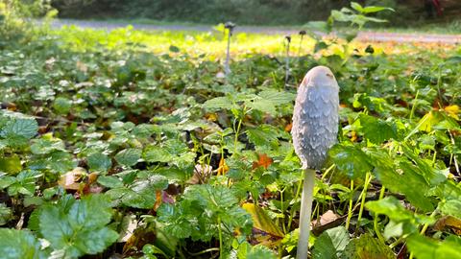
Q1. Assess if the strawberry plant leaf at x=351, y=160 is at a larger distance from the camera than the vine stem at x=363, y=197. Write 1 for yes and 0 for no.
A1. 0

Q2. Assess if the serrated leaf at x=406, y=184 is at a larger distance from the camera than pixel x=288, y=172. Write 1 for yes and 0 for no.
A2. 0

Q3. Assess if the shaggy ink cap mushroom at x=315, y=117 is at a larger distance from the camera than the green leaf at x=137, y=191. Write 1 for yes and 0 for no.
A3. 0

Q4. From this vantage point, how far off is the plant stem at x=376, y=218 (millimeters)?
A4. 666 millimeters.

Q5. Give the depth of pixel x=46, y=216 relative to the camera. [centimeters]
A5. 54.6 centimeters.

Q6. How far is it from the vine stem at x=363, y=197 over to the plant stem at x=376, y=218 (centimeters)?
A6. 4.6 centimeters.

